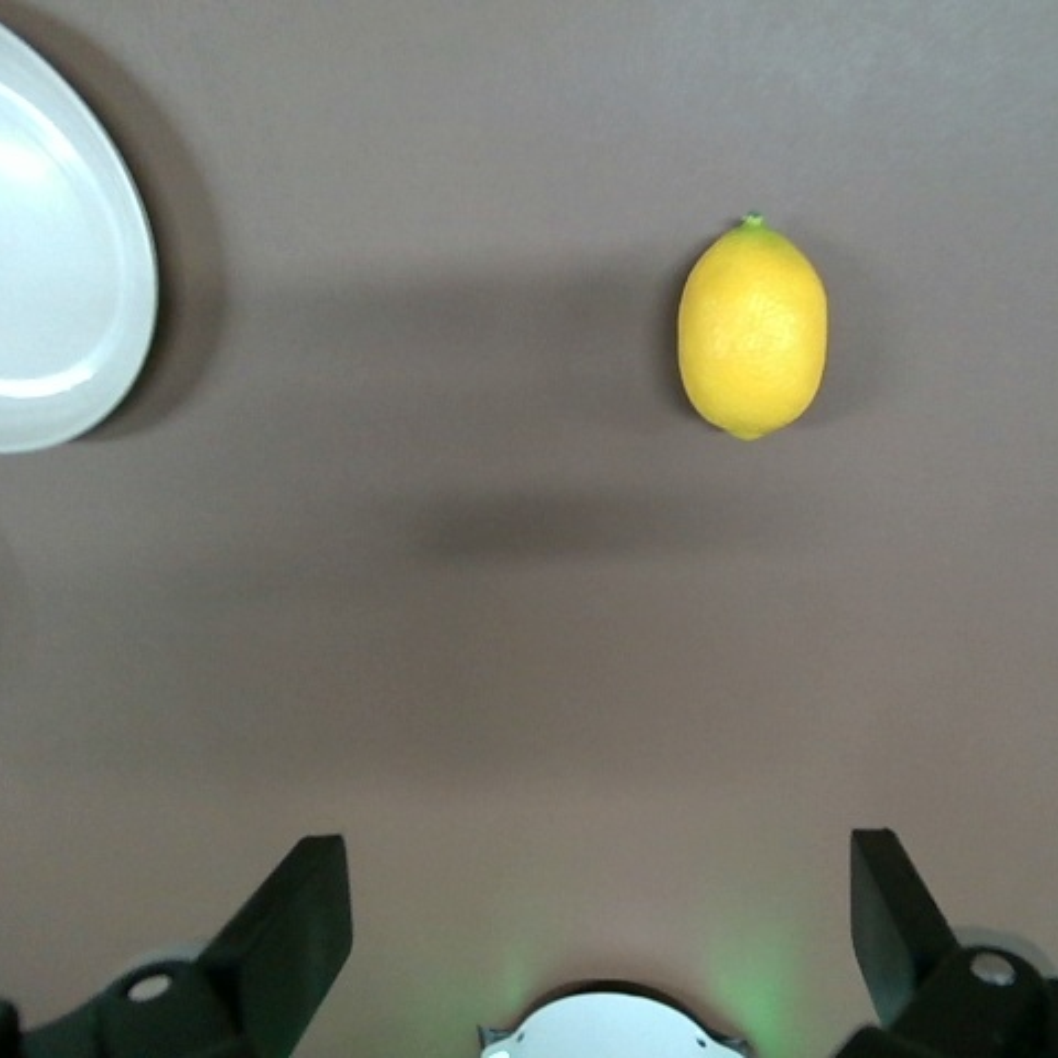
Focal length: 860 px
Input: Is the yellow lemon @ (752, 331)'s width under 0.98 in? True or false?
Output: False
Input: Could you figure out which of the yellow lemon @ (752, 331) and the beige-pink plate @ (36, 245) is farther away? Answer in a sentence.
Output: Looking at the yellow lemon @ (752, 331) and the beige-pink plate @ (36, 245), the one further back is the beige-pink plate.
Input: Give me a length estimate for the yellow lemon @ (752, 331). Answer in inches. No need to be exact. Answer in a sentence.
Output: The span of the yellow lemon @ (752, 331) along its longest direction is 4 in.
